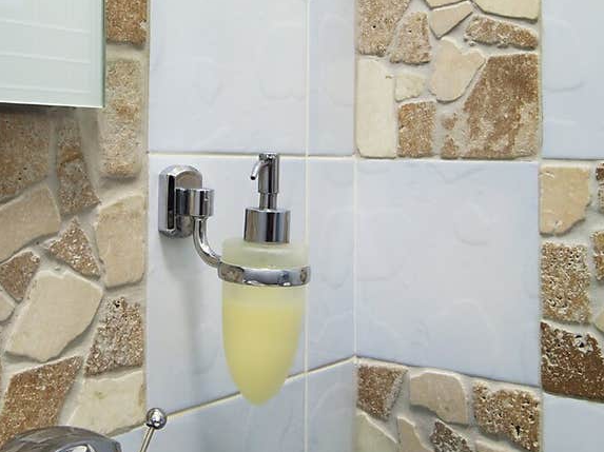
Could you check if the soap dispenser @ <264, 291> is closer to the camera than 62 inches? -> Yes
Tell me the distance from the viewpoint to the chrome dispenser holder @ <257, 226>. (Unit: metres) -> 0.658 metres
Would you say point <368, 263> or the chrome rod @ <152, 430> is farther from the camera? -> Point <368, 263>
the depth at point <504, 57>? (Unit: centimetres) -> 81.9 centimetres
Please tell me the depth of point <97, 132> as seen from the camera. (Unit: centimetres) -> 64.8 centimetres
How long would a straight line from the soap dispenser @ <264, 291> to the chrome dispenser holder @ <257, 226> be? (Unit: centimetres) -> 4.1 centimetres
